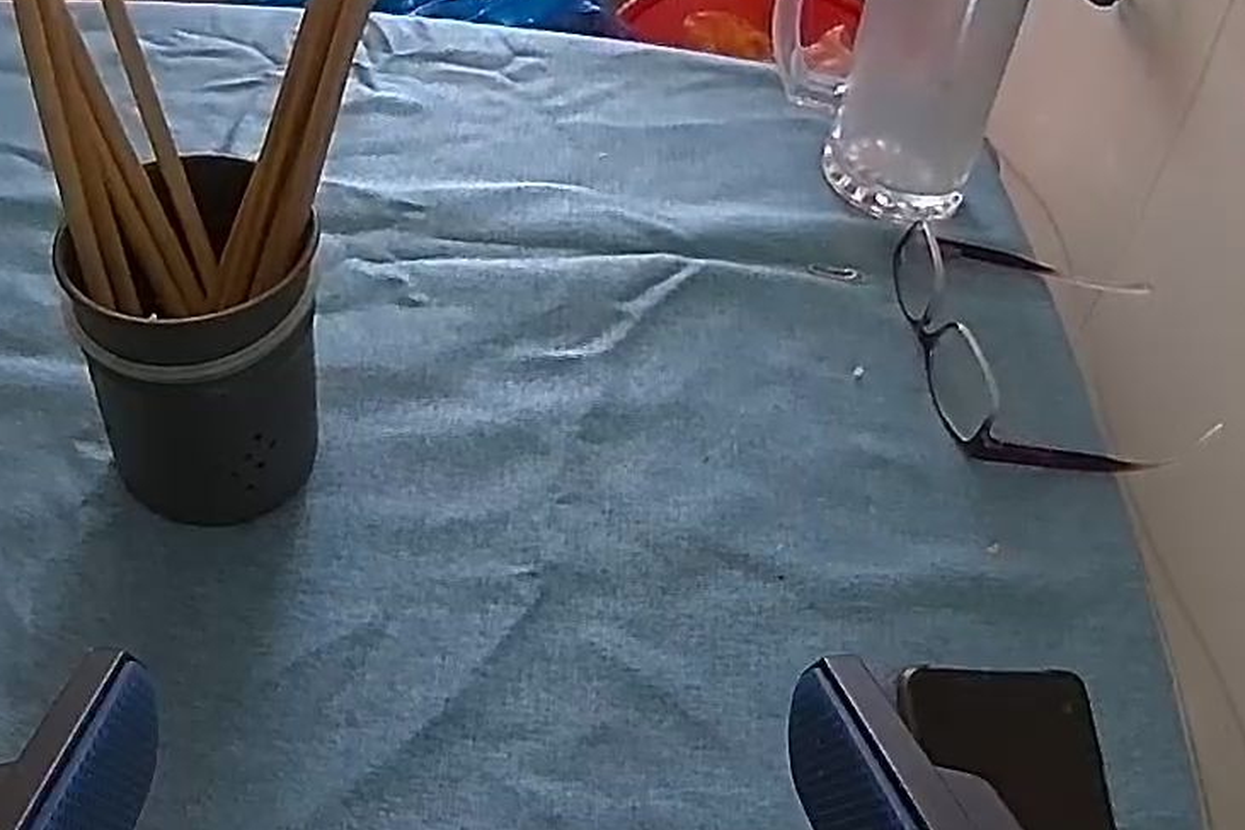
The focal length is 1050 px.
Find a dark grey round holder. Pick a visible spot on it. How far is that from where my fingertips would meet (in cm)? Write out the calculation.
Where the fingertips would meet: at (480, 678), depth ≈ 12.9 cm
Dark grey round holder: at (212, 406), depth ≈ 30.5 cm
Ahead = object depth − fingertip depth = 30.5 − 12.9 = 17.6 cm
Right of the fingertips ≈ -7.8 cm
Down from the fingertips ≈ -3.2 cm
Straight-line distance = √(ahead² + right² + down²) = √(17.6² + (-7.8)² + (-3.2)²) = 19.5 cm
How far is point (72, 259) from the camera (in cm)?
30.3
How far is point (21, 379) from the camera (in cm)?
39.0
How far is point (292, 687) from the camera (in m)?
0.311
